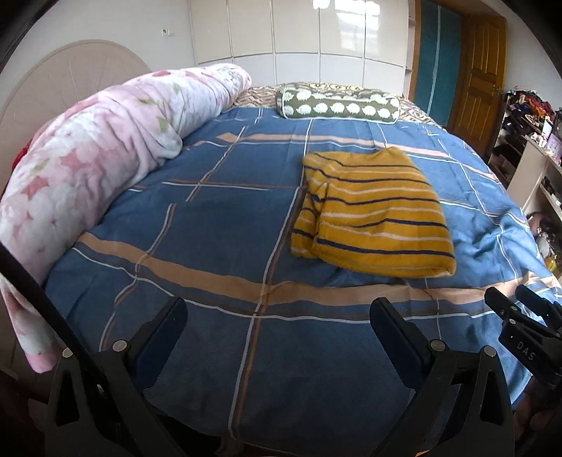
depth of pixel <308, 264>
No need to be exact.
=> 10 inches
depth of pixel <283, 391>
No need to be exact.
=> 6 inches
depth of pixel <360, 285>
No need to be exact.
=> 9 inches
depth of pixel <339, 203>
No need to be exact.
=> 10 inches
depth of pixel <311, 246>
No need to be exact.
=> 10 inches
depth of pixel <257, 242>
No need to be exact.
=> 11 inches
